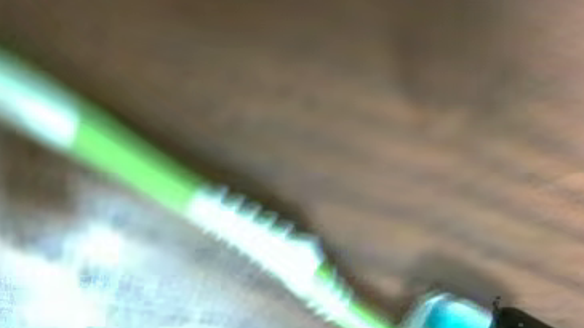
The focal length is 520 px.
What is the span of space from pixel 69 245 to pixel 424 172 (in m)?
0.097

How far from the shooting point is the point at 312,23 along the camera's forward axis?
0.130m

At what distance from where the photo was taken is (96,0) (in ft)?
0.382

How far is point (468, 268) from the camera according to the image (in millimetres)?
158

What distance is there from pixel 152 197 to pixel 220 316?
0.039 m

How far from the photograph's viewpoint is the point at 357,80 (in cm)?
13.6

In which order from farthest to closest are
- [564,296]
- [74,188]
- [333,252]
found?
[564,296] → [333,252] → [74,188]

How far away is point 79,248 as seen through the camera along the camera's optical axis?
131 millimetres

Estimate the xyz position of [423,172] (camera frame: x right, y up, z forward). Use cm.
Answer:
(3.5, -0.2, 14.7)

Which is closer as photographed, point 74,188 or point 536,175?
point 74,188

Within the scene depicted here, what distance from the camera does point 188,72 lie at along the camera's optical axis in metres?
0.126

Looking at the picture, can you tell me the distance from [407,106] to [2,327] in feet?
0.404

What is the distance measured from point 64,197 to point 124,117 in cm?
2.6

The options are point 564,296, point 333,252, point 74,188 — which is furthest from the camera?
point 564,296

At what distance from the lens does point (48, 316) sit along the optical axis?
0.134 m

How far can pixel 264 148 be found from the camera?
135mm

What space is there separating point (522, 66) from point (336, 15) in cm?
5.3

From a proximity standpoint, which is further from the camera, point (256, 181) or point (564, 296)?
point (564, 296)

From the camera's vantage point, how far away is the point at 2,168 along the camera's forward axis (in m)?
0.121

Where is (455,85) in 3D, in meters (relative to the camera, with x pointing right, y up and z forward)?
(0.042, 0.021, 0.142)

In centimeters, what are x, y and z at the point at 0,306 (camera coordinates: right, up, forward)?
(-7.7, -3.8, 13.0)

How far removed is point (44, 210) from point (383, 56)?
9.5 cm

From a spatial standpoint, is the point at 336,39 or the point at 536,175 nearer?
the point at 336,39
